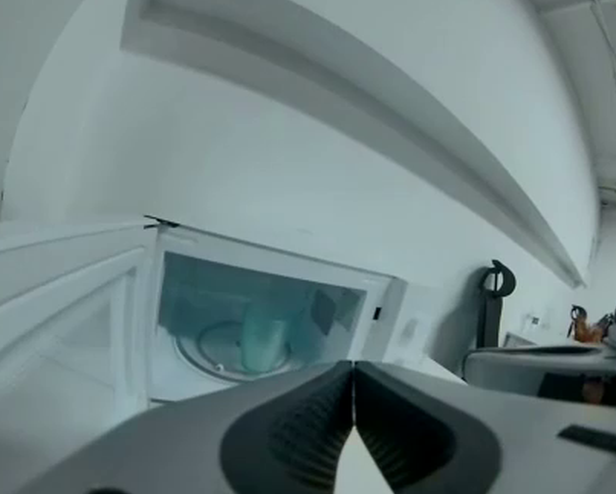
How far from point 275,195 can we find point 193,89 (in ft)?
1.00

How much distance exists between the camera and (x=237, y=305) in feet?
1.72

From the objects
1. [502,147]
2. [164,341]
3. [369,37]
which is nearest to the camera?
[164,341]

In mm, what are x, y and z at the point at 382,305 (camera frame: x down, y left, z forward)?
(94, -118, 349)

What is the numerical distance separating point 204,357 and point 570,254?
8.241ft

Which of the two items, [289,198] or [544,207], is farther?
[544,207]

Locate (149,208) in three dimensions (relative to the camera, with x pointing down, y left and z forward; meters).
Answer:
(-0.081, 0.344, 0.465)

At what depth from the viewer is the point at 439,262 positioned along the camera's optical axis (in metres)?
0.77

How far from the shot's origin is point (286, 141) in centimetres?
53.2

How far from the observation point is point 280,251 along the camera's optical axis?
0.927ft

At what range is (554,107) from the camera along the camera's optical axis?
76.3cm

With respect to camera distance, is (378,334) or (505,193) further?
(505,193)

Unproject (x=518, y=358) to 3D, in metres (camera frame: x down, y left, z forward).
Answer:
(0.066, -0.118, 0.090)

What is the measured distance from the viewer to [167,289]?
1.425 ft

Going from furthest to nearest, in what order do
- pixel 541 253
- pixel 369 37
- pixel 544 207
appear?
pixel 541 253, pixel 544 207, pixel 369 37

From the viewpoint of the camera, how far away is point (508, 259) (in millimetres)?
969

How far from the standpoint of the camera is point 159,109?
0.43 m

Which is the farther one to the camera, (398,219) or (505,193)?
(505,193)

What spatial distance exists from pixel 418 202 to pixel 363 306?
503 millimetres

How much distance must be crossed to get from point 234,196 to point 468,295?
102.0 centimetres

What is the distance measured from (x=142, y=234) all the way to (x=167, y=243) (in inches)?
1.95

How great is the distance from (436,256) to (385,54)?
0.67 m

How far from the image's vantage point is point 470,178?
2.494 ft
